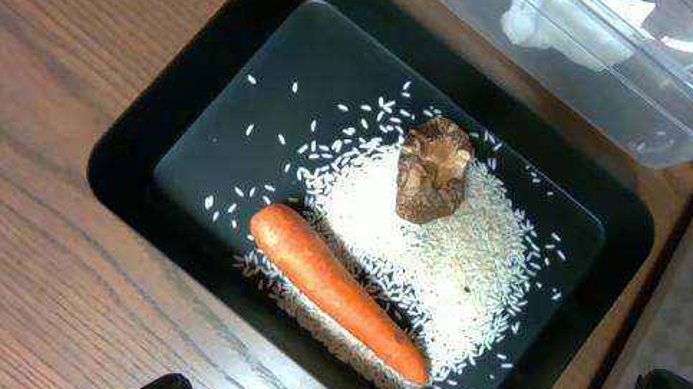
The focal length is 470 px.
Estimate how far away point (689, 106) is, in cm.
22.2
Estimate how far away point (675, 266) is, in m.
0.29
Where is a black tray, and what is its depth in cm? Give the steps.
Pixel: (175, 152)
Endpoints: (184, 51), (567, 362)
Apparent span = sqrt((567 - 184)**2 + (362 - 51)**2) = 493 px
True span ~ 27.2 cm
Depth = focal length * true span / apparent span = 470 * 27.2 / 493 = 25.9 cm
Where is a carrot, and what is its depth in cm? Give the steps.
Pixel: (290, 243)
Endpoints: (258, 211), (427, 380)
Apparent span = sqrt((427 - 258)**2 + (380 - 211)**2) = 239 px
True span ~ 13.4 cm
Depth = focal length * true span / apparent span = 470 * 13.4 / 239 = 26.4 cm
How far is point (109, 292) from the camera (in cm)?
27.6
